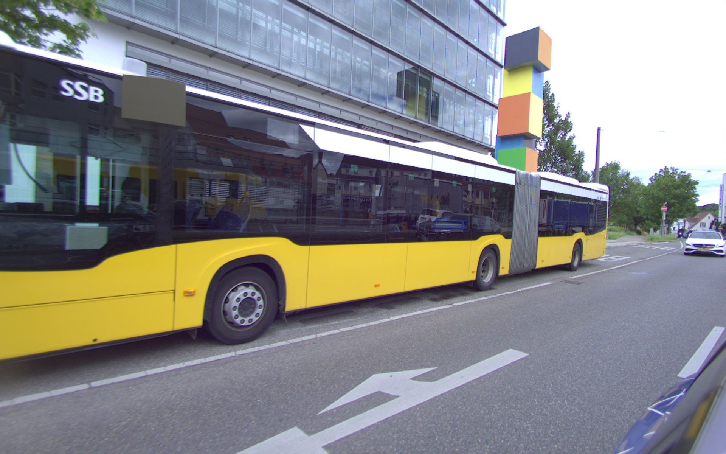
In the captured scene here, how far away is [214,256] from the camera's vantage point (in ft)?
14.0

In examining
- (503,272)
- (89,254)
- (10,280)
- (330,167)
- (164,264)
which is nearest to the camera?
(10,280)

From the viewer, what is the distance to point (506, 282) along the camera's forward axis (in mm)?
9644

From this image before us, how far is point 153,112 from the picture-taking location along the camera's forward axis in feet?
12.4

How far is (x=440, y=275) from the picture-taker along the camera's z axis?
23.7 feet

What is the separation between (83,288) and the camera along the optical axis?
343cm

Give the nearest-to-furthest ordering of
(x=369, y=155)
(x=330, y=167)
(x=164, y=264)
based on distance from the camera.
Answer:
(x=164, y=264) < (x=369, y=155) < (x=330, y=167)

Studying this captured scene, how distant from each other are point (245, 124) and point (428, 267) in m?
4.15

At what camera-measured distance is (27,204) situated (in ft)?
12.9

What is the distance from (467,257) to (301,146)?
178 inches

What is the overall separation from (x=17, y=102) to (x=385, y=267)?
480 centimetres

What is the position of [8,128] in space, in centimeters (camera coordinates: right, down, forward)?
(-285, -74, 306)

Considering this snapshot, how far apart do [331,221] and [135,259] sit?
504 cm

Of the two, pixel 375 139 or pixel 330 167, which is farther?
pixel 330 167

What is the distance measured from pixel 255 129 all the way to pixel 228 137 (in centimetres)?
38

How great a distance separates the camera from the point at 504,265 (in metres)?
8.98

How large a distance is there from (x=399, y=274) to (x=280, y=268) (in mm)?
2356

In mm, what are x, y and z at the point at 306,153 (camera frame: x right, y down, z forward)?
(-694, -898, 5085)

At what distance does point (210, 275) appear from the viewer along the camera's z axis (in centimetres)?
422

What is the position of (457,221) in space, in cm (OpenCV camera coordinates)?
(214, -2, 805)

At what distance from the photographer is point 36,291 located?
3203 millimetres

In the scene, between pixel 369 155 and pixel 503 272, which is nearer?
pixel 369 155

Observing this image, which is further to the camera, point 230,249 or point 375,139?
point 375,139
